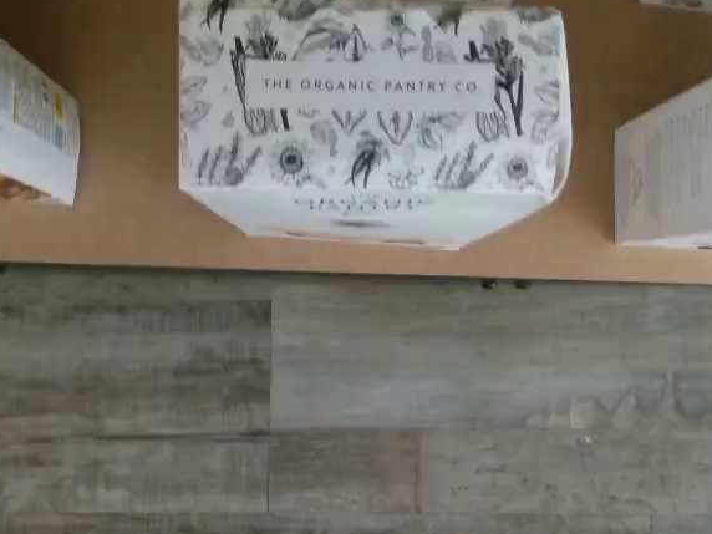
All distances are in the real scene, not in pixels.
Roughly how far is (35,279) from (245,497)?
19.4 centimetres

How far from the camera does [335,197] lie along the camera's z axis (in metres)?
0.249

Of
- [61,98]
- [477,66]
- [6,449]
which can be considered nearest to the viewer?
[477,66]

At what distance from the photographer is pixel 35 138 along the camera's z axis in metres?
0.351

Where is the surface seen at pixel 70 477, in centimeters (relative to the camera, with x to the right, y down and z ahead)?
(-18.1, 13.4, 47.8)

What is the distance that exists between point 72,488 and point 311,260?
0.723ft

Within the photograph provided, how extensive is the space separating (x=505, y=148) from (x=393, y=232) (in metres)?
0.112

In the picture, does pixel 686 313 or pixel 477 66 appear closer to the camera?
pixel 477 66

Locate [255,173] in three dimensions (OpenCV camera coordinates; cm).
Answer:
(-3.1, -2.9, 23.5)

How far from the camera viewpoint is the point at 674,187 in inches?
13.67

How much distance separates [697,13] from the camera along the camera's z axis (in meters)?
0.430

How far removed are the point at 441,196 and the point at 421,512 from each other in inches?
11.77

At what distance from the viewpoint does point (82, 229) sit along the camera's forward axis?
41.3 centimetres

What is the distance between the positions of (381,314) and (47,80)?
238 mm

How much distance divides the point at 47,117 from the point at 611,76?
300 mm

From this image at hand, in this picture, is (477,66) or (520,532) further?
(520,532)

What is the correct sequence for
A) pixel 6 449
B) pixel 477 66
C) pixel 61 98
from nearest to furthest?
pixel 477 66
pixel 61 98
pixel 6 449

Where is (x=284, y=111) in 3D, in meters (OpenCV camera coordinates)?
(-0.022, -0.048, 0.233)

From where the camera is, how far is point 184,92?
23.4cm

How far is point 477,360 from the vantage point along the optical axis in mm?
489

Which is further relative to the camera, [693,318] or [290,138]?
[693,318]

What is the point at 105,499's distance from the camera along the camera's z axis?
0.477 m

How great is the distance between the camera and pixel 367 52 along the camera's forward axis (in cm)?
23.2
